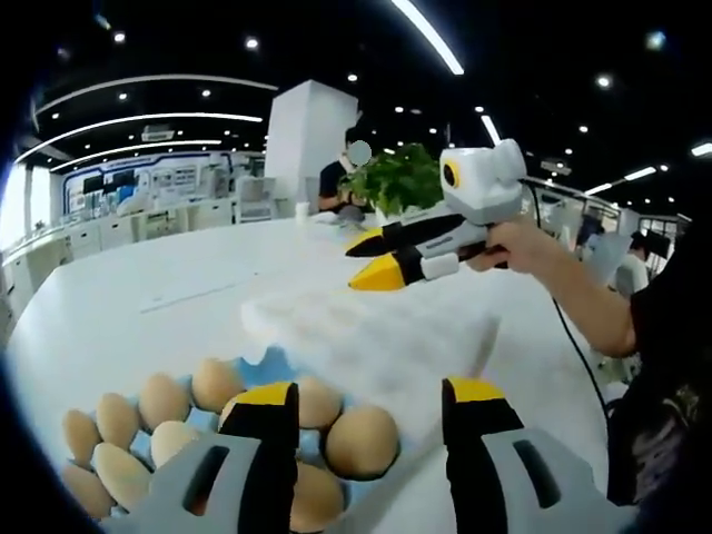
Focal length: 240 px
Operator: I'd like the distance from the camera to the spot at pixel (x=337, y=431).
Robot: 0.109 m, roughly.
Operator: whats closer to the camera the spot at pixel (x=490, y=369) or the spot at pixel (x=223, y=199)
Robot: That would be the spot at pixel (x=490, y=369).
Operator: Measure the spot at pixel (x=200, y=433) to the spot at pixel (x=490, y=369), straight line.
Robot: Close to 0.266 m.
Operator: How much distance separates the camera from the spot at pixel (x=200, y=433)?
Robot: I'd say 0.083 m.
Operator: What distance separates the spot at pixel (x=306, y=217) from the camera?
Robot: Looks like 1.023 m.
Operator: The spot at pixel (x=315, y=415) or the spot at pixel (x=260, y=81), farther from camera?
Robot: I'd go with the spot at pixel (x=260, y=81).
